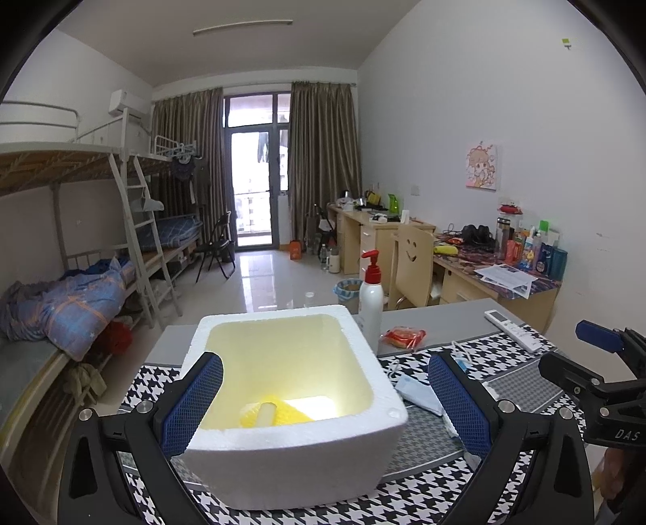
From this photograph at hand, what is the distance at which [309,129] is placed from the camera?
3262 millimetres

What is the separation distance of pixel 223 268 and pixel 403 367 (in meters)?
3.103

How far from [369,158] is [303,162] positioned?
97.7 centimetres

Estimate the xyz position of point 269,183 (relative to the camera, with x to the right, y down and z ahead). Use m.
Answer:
(-0.883, -1.542, 3.653)

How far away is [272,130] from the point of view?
10.979 feet

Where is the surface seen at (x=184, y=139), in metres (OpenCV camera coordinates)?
(-2.159, -2.193, 2.920)

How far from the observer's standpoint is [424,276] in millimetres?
1196

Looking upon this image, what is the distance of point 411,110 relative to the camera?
194.5 cm

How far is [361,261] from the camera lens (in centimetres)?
226.6

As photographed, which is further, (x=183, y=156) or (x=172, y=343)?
(x=183, y=156)

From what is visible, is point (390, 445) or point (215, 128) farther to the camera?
point (215, 128)

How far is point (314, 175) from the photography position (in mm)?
3542

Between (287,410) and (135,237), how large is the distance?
1714mm

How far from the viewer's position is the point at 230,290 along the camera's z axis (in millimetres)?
2523

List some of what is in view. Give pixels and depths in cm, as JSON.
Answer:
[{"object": "yellow sponge", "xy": [278, 414], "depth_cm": 28.8}]

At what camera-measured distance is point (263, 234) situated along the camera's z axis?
12.944ft

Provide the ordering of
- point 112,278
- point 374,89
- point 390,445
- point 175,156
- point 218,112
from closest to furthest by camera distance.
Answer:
point 390,445
point 112,278
point 175,156
point 374,89
point 218,112

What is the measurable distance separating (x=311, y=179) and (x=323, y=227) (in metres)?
0.926
